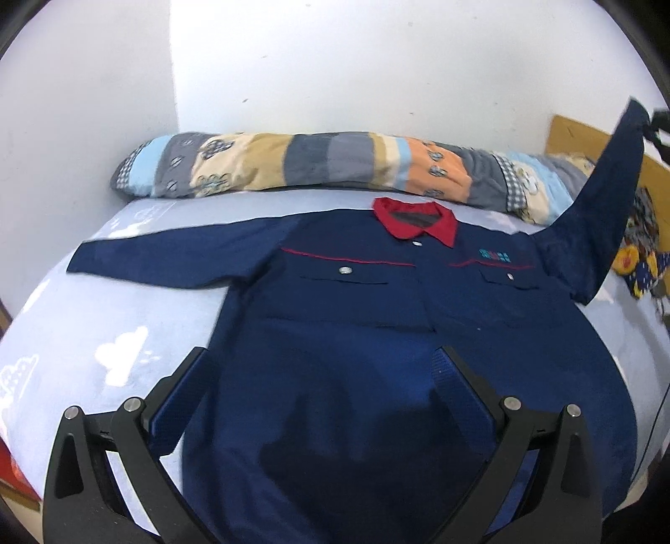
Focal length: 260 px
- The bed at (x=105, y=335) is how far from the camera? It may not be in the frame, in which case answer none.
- About 27.2 centimeters
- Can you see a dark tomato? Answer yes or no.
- No
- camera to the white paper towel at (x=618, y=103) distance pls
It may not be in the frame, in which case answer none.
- none
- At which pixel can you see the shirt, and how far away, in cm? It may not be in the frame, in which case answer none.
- (x=356, y=335), 25.5 centimeters
